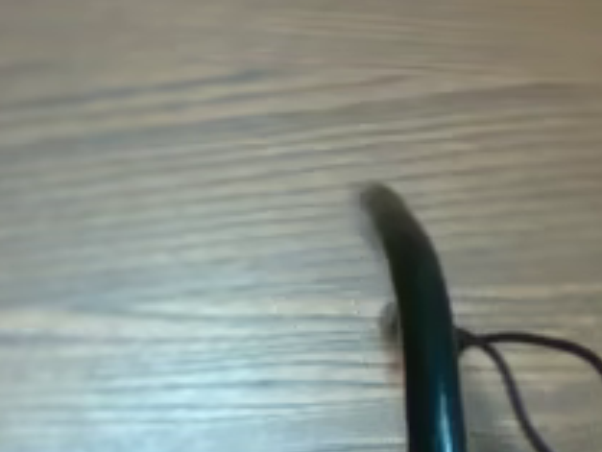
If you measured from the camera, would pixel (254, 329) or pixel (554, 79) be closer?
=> pixel (254, 329)
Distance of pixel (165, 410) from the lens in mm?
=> 415 mm
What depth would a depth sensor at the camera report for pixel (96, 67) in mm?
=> 467 mm
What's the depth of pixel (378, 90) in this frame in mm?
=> 496 mm
